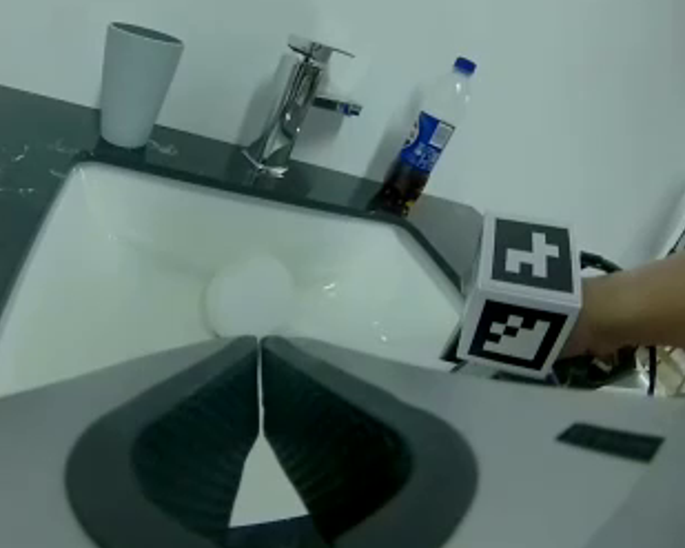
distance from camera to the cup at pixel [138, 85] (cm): 25.5
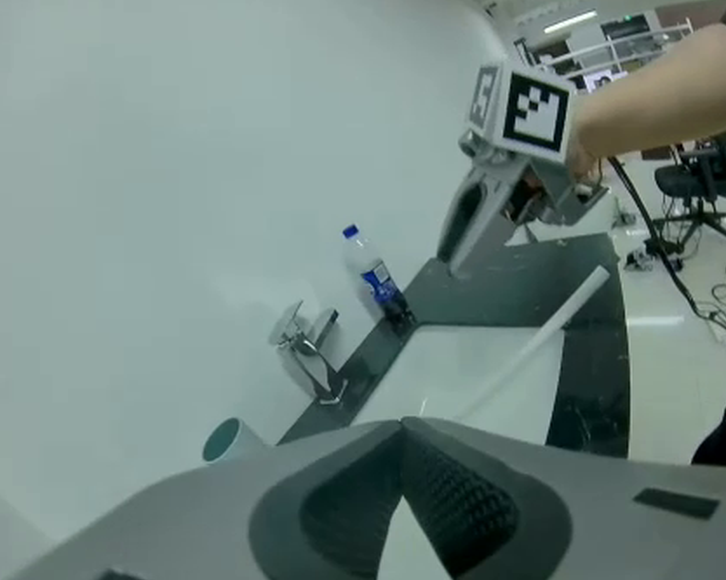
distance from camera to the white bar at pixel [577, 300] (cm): 38.2
